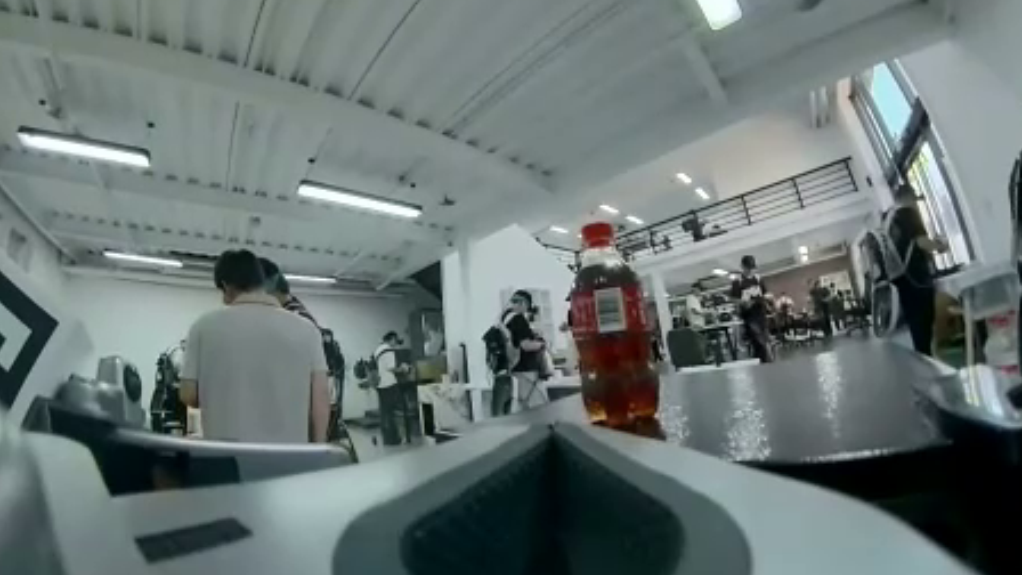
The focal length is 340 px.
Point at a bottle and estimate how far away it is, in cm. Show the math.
Location: (607, 306)
Opposite edges: (572, 331), (647, 320)
Apparent size = √((647 - 572)² + (331 - 320)²) = 76 px
Physical size ≈ 5.8 cm
Depth = focal length · physical size / apparent size = 340 · 5.8 / 76 = 25.9 cm
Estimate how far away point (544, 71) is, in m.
2.153
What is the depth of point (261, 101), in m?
1.664
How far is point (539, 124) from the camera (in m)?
2.695
